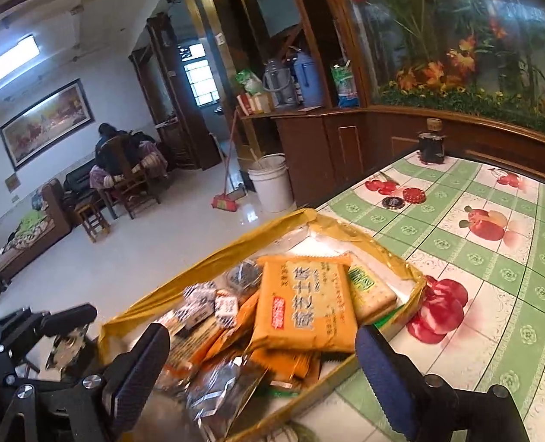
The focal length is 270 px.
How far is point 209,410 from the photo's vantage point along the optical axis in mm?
139

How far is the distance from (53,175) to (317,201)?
5097 mm

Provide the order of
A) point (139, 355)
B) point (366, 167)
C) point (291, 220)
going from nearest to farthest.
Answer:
point (139, 355), point (291, 220), point (366, 167)

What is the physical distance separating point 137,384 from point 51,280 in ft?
10.817

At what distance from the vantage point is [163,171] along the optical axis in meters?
3.212

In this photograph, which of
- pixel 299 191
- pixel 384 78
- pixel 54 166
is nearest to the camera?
pixel 384 78

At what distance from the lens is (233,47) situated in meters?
1.746

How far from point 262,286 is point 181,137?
4.030m

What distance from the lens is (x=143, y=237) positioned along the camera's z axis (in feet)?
7.780

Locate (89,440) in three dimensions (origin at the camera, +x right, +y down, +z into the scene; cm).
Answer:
(-4.6, 5.3, 3.7)

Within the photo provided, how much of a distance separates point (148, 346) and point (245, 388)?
0.335 ft

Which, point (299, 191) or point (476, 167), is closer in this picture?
point (476, 167)

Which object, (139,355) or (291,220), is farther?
(291,220)

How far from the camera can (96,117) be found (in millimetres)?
3823

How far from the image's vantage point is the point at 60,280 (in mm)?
2131

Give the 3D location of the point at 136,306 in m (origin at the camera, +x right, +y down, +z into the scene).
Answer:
(-0.152, 0.092, 0.257)

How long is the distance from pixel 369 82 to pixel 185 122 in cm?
288.0

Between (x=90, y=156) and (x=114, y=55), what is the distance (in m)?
2.022

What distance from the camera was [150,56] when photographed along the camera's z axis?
11.856 ft

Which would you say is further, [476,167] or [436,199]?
[476,167]

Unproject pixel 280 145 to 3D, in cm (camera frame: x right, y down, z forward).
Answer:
(7.3, -63.3, 215.2)

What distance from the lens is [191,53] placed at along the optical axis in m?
4.522

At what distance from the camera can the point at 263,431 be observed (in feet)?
0.463
